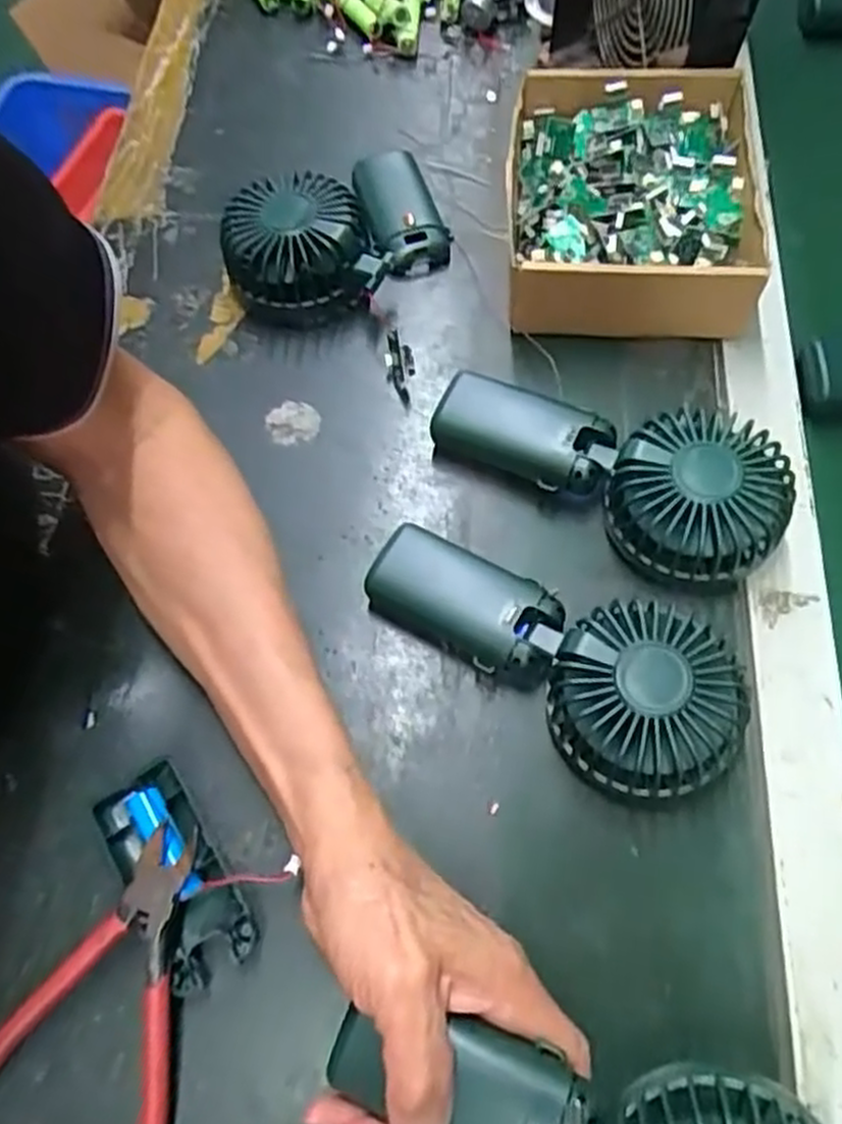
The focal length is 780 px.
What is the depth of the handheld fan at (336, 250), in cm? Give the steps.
Opposite edges: (229, 281), (427, 188)
Actual size ≈ 13.6 cm
Apparent size = √((427 - 229)² + (281 - 188)²) = 219 px
Depth = focal length · actual size / apparent size = 780 · 13.6 / 219 = 48.4 cm
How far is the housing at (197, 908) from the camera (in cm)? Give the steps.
Opposite edges: (120, 790), (208, 987)
Actual size ≈ 9.6 cm
Apparent size = √((208 - 120)² + (987 - 790)²) = 216 px
Depth = focal length · actual size / apparent size = 780 · 9.6 / 216 = 34.7 cm
